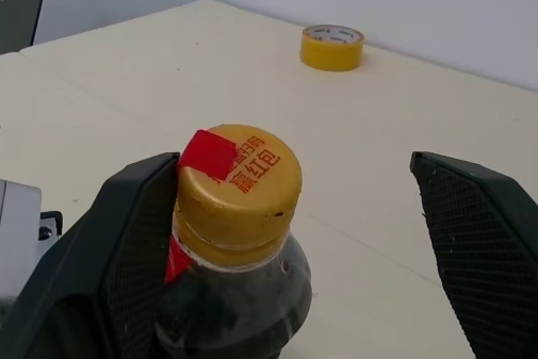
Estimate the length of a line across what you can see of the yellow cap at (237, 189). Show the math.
Real span ≈ 3.4 cm
Edge pixels: (216, 263), (255, 128)
Span in the image = √((255 − 216)² + (263 − 128)²) = 141 px
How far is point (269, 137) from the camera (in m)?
0.108
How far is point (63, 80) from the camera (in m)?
0.482
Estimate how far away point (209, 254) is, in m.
0.098
